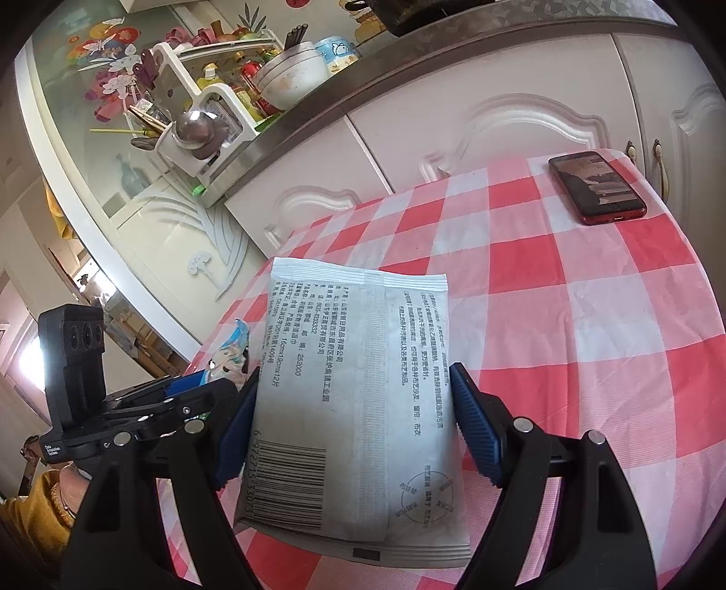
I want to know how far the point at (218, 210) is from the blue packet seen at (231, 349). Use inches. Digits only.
24.1
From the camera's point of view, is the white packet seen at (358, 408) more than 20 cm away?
No
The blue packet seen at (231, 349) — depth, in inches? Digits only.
7.7
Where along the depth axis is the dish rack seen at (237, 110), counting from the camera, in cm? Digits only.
38.3
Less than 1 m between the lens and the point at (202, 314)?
Yes
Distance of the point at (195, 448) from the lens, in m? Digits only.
0.061
